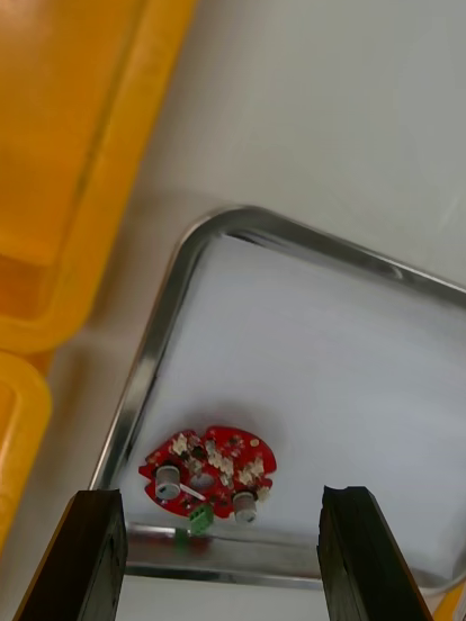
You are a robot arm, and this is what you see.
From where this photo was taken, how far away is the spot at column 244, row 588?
Roughly 15.1 inches.
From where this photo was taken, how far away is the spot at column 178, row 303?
Roughly 9.8 inches.
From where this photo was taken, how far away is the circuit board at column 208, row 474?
Roughly 12.1 inches.
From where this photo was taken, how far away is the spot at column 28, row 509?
Roughly 11.7 inches.
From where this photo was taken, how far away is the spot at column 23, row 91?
Roughly 8.2 inches.
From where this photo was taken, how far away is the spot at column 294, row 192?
Roughly 10.4 inches.
